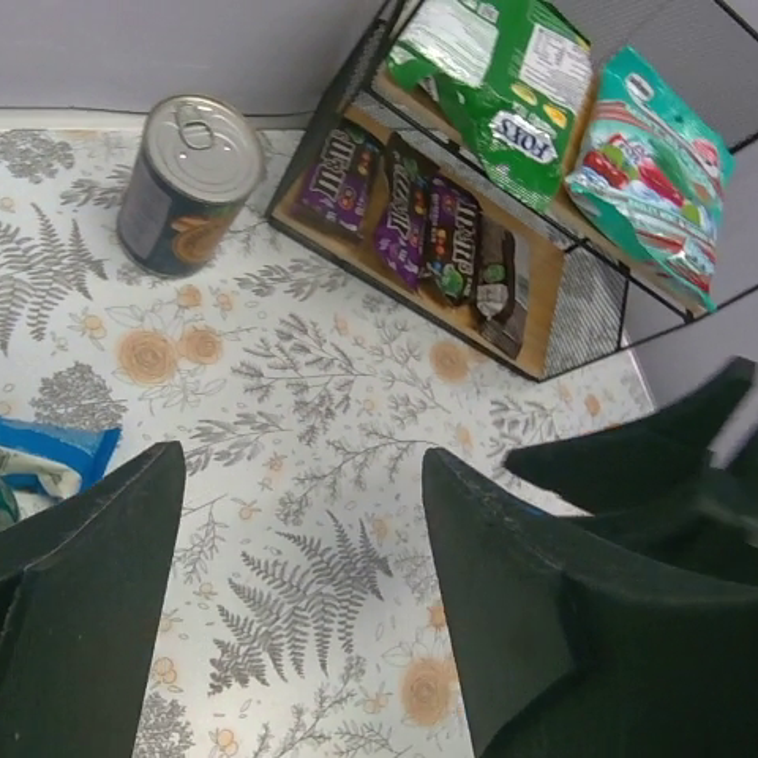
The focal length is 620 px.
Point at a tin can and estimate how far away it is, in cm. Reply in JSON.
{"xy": [185, 180], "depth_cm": 35.6}
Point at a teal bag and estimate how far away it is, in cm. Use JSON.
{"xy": [643, 166], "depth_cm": 40.7}
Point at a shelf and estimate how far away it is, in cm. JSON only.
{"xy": [586, 308], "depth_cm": 64.6}
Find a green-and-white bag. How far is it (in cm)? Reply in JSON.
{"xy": [493, 71], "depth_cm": 36.2}
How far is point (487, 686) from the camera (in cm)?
9.9
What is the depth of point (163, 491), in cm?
13.3
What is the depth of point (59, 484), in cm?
35.7
